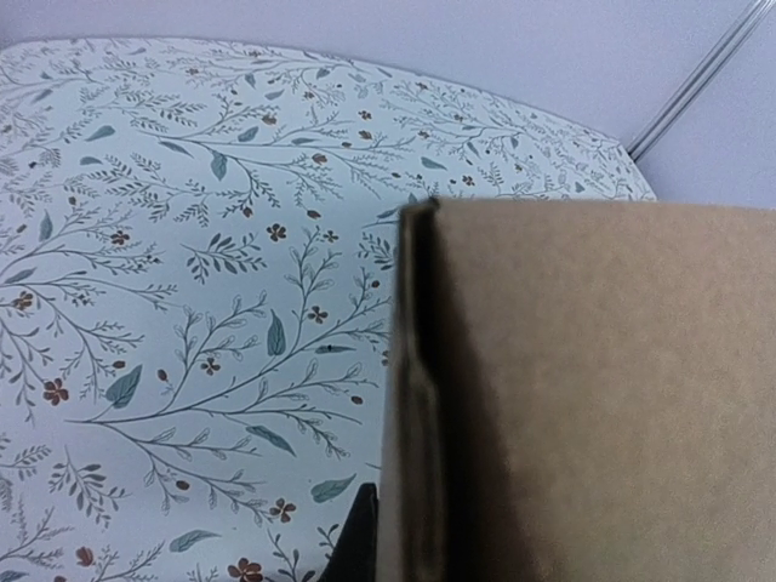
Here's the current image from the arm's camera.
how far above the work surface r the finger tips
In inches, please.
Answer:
6.5 inches
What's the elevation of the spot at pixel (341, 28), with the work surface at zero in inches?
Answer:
1.6 inches
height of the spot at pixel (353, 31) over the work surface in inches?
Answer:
1.6 inches
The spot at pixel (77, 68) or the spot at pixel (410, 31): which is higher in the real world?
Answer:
the spot at pixel (410, 31)
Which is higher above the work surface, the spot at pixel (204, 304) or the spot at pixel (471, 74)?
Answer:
the spot at pixel (471, 74)
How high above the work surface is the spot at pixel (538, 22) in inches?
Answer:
5.7 inches
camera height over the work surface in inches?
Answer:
10.4 inches
